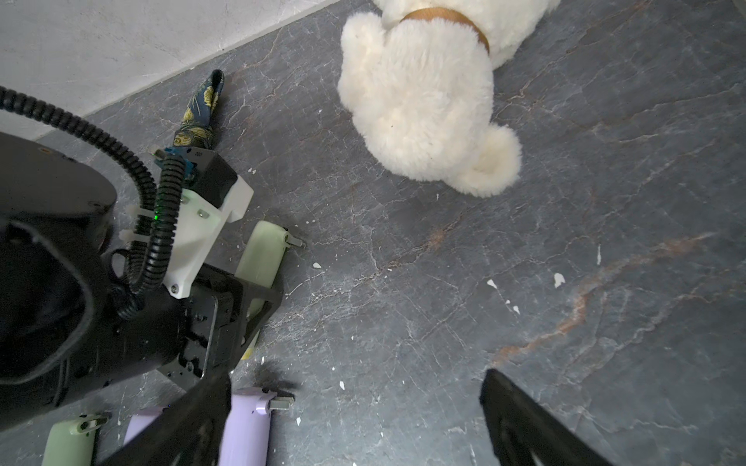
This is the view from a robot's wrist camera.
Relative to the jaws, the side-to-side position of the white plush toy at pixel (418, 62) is 3.7 cm to the right.
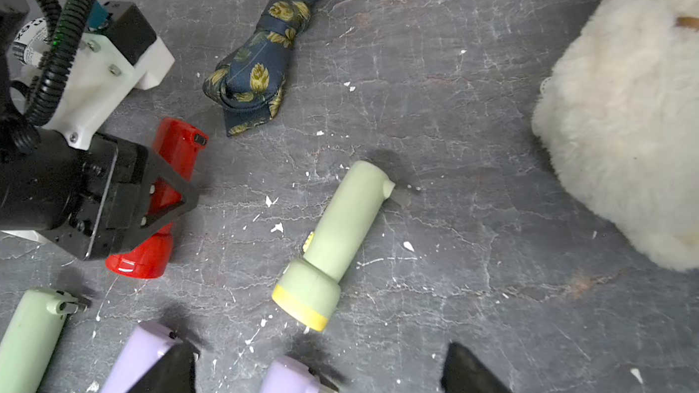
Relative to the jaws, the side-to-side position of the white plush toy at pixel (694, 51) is 19.3 cm to the right.
